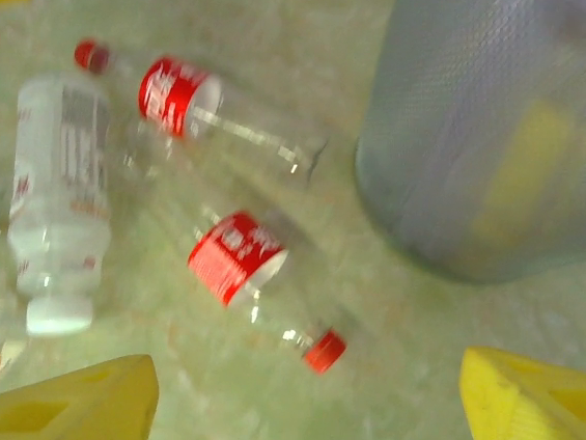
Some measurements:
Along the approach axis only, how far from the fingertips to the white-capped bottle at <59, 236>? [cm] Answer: About 17.6 cm.
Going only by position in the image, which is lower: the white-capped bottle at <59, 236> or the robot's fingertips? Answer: The robot's fingertips.
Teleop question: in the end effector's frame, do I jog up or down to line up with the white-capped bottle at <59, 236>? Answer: Down.
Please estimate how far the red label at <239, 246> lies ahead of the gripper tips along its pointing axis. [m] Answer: About 0.180 m.
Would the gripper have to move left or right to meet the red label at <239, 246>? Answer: Left.
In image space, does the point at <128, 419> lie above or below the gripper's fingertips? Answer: Below.
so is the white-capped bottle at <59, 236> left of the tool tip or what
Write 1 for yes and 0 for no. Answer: 1
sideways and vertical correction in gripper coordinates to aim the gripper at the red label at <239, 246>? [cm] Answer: 4.5 cm to the left, 7.0 cm down.
